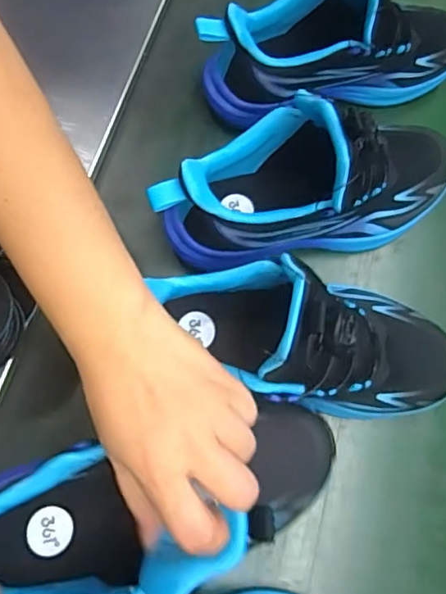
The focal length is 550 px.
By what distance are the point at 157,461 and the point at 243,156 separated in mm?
220

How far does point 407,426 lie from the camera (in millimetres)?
443

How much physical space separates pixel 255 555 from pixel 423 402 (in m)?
0.16

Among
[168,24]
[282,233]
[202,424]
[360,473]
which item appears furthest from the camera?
[168,24]

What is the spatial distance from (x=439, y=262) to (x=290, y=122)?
0.631 ft

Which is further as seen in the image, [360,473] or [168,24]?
[168,24]

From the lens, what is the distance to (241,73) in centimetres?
41.4

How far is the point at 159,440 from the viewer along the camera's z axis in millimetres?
269

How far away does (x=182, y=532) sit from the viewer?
0.27 metres

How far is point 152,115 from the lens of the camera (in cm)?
46.1

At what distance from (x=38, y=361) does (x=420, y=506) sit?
30.1cm

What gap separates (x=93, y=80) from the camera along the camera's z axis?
17.60 inches

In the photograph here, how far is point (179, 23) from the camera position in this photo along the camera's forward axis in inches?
19.30

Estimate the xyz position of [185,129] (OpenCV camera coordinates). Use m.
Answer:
(-0.033, -0.149, 0.458)

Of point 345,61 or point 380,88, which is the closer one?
point 345,61

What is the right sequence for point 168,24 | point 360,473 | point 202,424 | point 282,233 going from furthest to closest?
point 168,24, point 360,473, point 282,233, point 202,424

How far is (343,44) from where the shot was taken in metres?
0.38

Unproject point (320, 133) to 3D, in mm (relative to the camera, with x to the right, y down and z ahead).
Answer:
(73, -124, 392)

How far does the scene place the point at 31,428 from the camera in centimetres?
41.6

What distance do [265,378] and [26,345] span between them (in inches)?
7.93

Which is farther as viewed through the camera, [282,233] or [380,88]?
[380,88]

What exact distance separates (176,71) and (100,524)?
1.198 ft

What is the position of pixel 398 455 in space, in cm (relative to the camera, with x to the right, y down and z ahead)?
(13.0, 11.1, 43.8)
